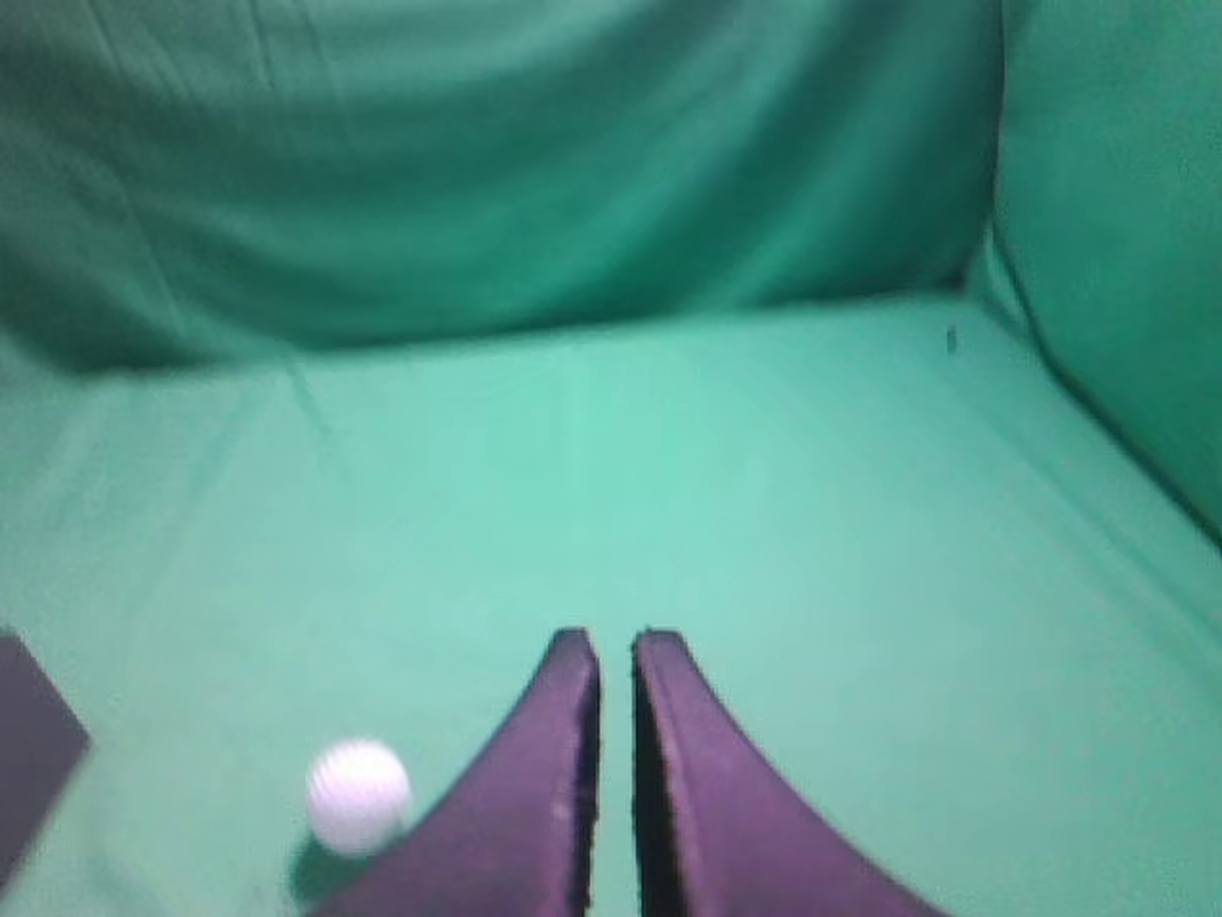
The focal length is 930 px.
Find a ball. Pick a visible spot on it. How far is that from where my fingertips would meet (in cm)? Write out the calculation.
Where the fingertips would meet: at (606, 620), depth ~ 12.1 cm
Ball: at (358, 795), depth ~ 35.6 cm
Forward = object depth - fingertip depth = 35.6 - 12.1 = 23.5 cm
Right of the fingertips ~ -9.6 cm
Down from the fingertips ~ 11.5 cm
Total distance = sqrt(forward**2 + right**2 + down**2) = sqrt(23.5**2 + (-9.6)**2 + 11.5**2) = 27.9 cm
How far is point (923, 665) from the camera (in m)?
0.406
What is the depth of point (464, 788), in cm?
7.9
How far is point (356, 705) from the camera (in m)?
0.428
